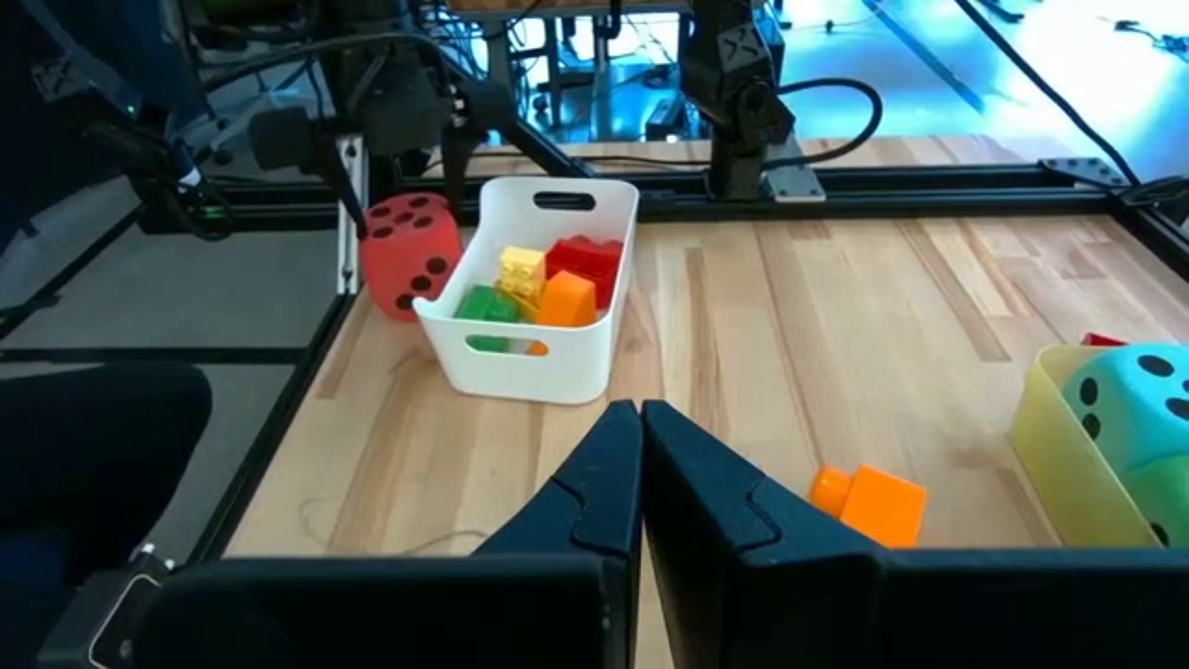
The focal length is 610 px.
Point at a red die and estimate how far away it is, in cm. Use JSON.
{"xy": [411, 248], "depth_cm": 46.8}
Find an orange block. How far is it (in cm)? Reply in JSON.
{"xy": [874, 500], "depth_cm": 33.5}
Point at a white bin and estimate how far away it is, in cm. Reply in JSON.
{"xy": [563, 378], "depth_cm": 42.0}
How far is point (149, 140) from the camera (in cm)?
58.8
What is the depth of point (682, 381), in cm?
45.3
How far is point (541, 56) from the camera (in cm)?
270.7
